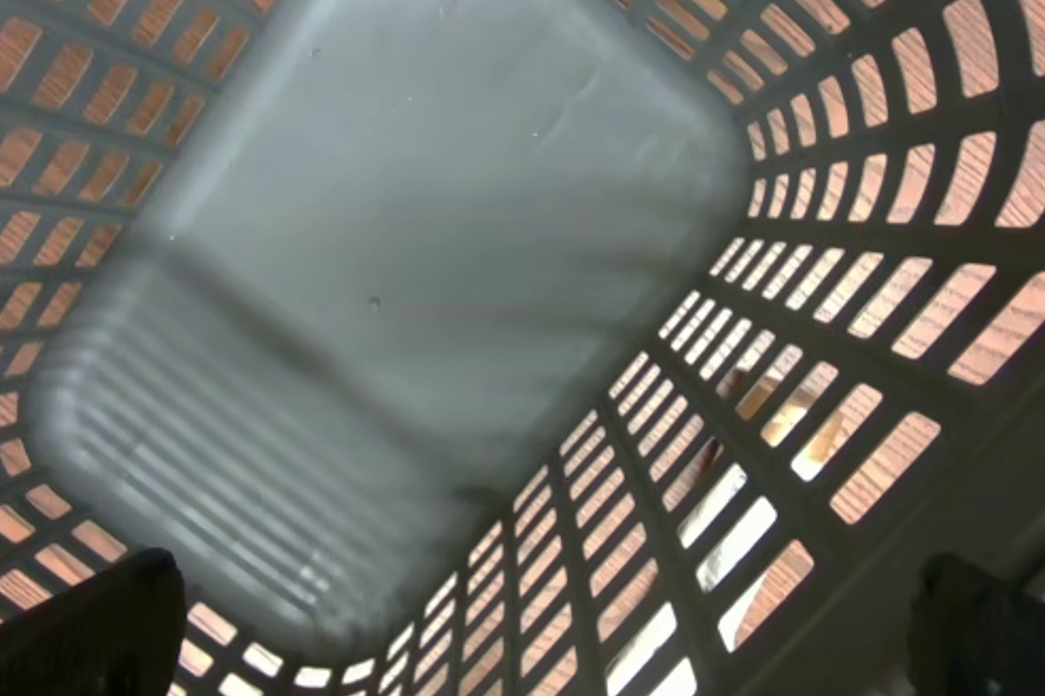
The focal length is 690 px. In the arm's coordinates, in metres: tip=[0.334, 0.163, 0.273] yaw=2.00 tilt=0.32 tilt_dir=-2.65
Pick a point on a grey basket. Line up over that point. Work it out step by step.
Grey basket: pixel (937, 334)
Spot straight below the gripper: (544, 343)
Offset right in the picture ~ 0.090 m
Offset up in the picture ~ 0.029 m
Picture right, in the arm's axes = (cos(yaw), sin(yaw)) = (cos(2.00), sin(2.00)) = (-0.416, 0.909)
Picture up, in the arm's axes = (-sin(yaw), cos(yaw)) = (-0.909, -0.416)
Move = offset right * picture right + offset up * picture up = 0.090 * (-0.416, 0.909) + 0.029 * (-0.909, -0.416) = (-0.064, 0.070) m
Goal = tip + move = (0.334, 0.163) + (-0.064, 0.070) = (0.270, 0.233) m
Distance to move = sqrt((-0.064)**2 + 0.070**2) = 0.095 m
Lined up to begin with (within 0.02 m)? 0.095 >= 0.02, so no
